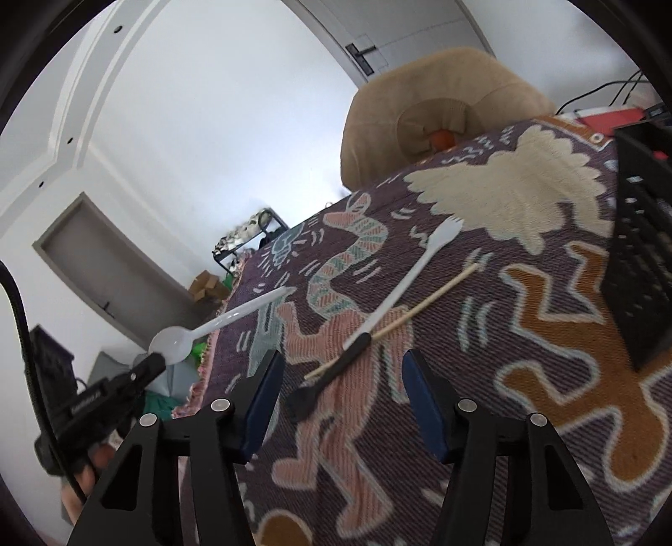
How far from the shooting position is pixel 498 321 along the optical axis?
6.38 inches

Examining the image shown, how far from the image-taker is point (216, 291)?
7.862ft

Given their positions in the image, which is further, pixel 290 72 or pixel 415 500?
pixel 290 72

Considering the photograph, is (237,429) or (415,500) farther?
(415,500)

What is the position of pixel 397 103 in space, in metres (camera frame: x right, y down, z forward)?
(0.136, -0.440, 0.487)

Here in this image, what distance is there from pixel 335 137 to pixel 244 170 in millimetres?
682

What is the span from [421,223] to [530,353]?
19.3cm

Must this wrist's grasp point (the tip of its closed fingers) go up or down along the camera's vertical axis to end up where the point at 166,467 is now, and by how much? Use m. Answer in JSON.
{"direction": "down", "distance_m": 0.018}

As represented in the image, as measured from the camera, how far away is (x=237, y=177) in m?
1.648

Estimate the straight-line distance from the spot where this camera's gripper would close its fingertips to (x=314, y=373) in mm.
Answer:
118

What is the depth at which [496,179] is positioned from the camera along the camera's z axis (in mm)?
248

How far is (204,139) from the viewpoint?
140.8 centimetres

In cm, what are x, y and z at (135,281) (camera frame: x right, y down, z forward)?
(-200.2, -8.1, 195.0)

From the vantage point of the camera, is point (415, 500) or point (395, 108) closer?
point (415, 500)

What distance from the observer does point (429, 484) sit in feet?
0.396

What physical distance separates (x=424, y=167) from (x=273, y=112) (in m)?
1.403

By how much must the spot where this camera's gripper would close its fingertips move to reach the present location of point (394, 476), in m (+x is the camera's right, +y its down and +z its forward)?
(0.035, 0.087, 0.006)

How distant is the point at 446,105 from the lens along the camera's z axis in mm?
435

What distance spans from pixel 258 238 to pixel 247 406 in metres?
1.938

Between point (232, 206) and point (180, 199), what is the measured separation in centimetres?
51.1

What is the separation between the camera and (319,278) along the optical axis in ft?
1.084

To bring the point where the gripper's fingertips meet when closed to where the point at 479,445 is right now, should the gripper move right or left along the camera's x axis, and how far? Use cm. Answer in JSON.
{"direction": "right", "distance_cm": 3.7}

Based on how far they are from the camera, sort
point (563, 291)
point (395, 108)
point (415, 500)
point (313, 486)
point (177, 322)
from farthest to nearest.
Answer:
point (177, 322) > point (395, 108) > point (313, 486) > point (563, 291) > point (415, 500)

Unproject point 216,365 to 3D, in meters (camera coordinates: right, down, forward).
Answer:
(-0.190, 0.117, 0.353)

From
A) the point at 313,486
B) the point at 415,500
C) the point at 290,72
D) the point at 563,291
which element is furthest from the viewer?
the point at 290,72

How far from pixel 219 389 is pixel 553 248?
0.411 m

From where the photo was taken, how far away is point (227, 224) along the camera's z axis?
1.976 meters
